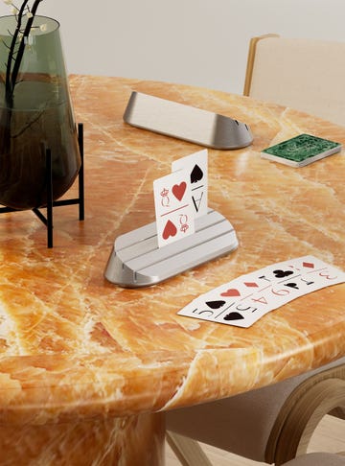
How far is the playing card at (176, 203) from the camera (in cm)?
127.1
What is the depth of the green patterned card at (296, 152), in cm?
164.3
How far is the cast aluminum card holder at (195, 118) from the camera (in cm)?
169.4
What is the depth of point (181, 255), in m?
1.269
